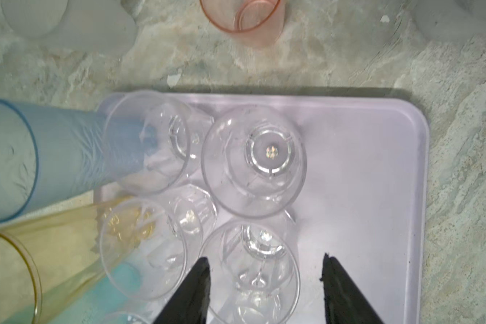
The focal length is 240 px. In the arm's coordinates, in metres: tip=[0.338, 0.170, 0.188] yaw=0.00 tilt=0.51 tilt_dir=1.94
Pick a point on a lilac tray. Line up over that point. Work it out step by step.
Lilac tray: at (358, 207)
Spot straight below the gripper: (294, 181)
Gap right in the image ≈ 0.066 m
Gap up in the image ≈ -0.024 m
Image right, in the arm's axes = (cos(yaw), sin(yaw)) = (cos(0.00), sin(0.00)) = (1.000, 0.000)
Image up, in the arm's axes = (-sin(yaw), cos(yaw)) = (0.000, 1.000)
Move = gap right · image right + gap up · image up = 0.066 · (1.000, 0.000) + (-0.024) · (0.000, 1.000) = (0.066, -0.024) m
New position = tip + move = (0.338, 0.170) + (0.066, -0.024) = (0.404, 0.146) m
Distance to move = √(0.066² + (-0.024)²) = 0.070 m
Lined up before the move (within 0.02 m)? 0.070 ≥ 0.02, so no
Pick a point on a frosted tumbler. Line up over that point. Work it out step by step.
Frosted tumbler: at (58, 10)
Spot straight below the gripper: (294, 181)
Gap right in the image ≈ -0.197 m
Gap up in the image ≈ 0.152 m
Image right, in the arm's axes = (cos(yaw), sin(yaw)) = (cos(0.00), sin(0.00)) = (1.000, 0.000)
Image up, in the arm's axes = (-sin(yaw), cos(yaw)) = (0.000, 1.000)
Move = gap right · image right + gap up · image up = -0.197 · (1.000, 0.000) + 0.152 · (0.000, 1.000) = (-0.197, 0.152) m
New position = tip + move = (0.338, 0.170) + (-0.197, 0.152) = (0.141, 0.322) m
Distance to move = √((-0.197)² + 0.152²) = 0.249 m
Lined up before the move (within 0.02 m)? 0.249 ≥ 0.02, so no
